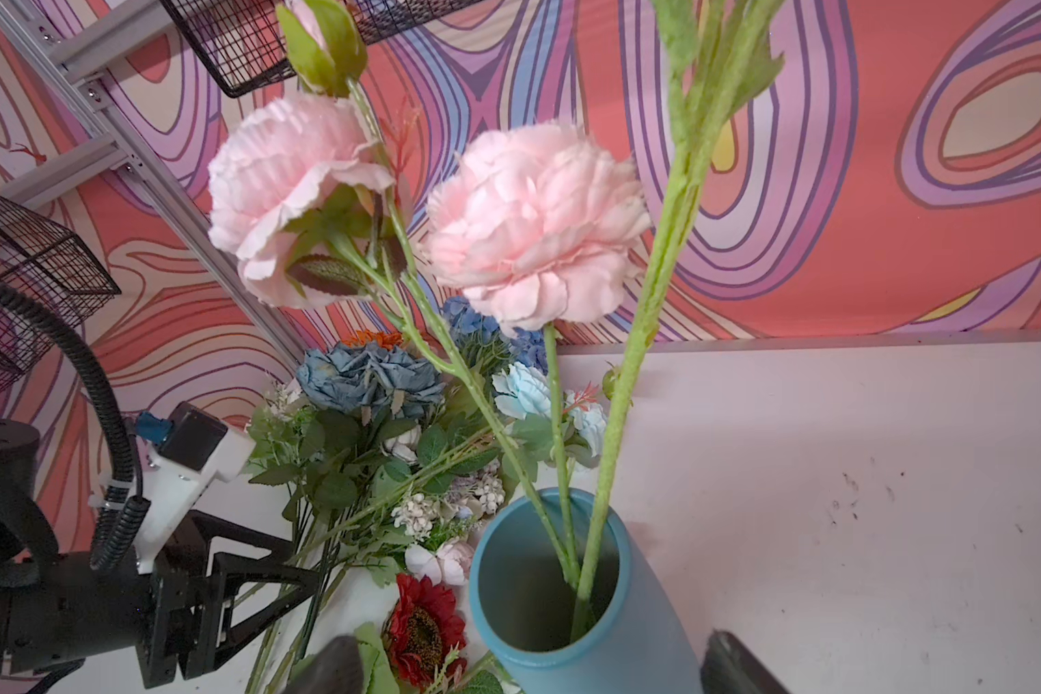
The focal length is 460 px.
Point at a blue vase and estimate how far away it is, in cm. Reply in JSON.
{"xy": [614, 686], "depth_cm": 19.7}
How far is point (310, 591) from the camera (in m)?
0.347
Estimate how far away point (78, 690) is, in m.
0.514
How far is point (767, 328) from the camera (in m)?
0.530
